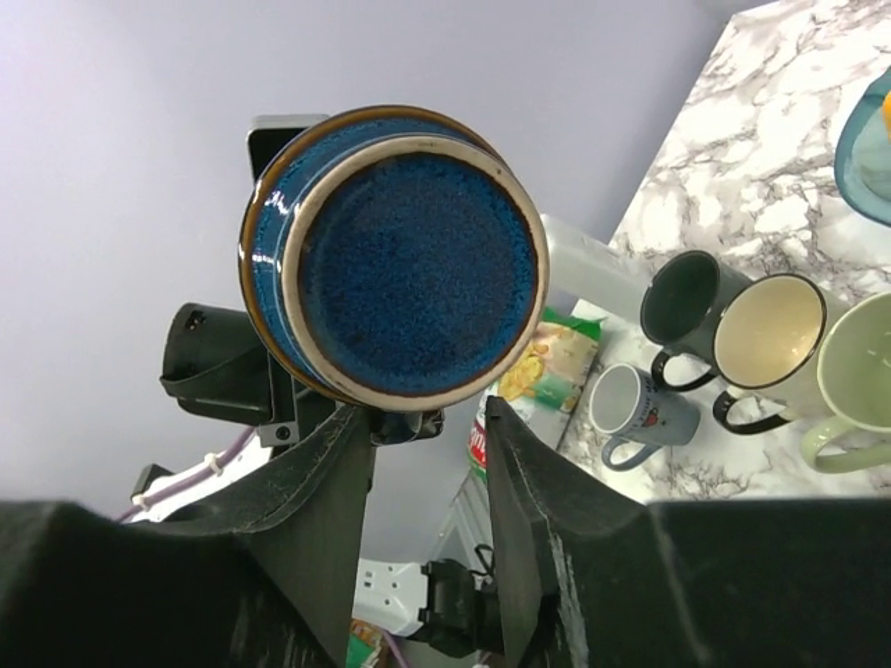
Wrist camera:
- Which of these is nearer to the robot's fingertips: the green cup near (855, 354) or the small blue glazed ceramic mug near (394, 249)? Tell me briefly.
- Should be the small blue glazed ceramic mug.
